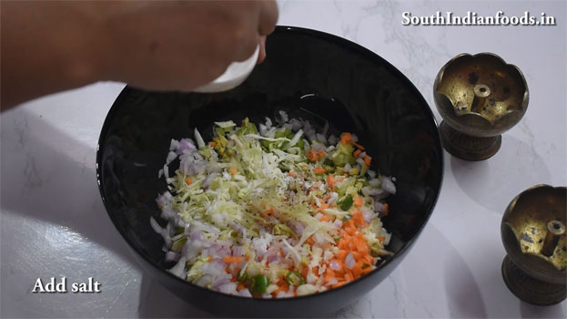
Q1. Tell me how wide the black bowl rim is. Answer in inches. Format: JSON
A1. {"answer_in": 8.8}

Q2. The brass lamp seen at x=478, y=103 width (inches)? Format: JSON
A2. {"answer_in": 2.5}

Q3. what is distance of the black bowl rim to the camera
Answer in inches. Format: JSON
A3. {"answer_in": 23.4}

